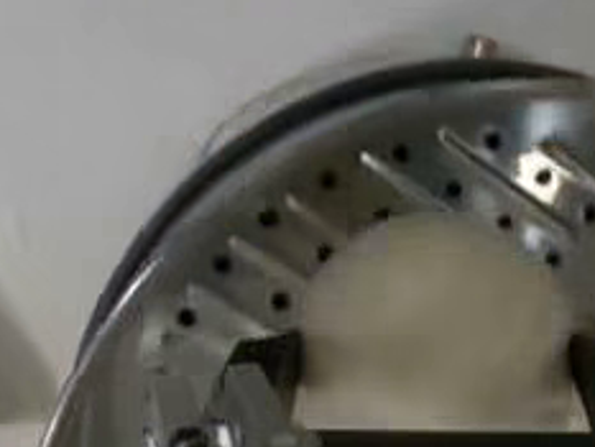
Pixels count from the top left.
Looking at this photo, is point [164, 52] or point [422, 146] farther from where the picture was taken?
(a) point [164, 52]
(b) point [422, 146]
(a)
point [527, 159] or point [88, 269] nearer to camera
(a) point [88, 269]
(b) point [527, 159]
(b)
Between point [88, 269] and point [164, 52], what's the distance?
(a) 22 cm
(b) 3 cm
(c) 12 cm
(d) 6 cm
(c)
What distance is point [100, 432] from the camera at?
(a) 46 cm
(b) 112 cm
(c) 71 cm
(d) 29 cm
(d)
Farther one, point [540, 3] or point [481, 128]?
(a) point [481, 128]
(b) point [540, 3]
(b)
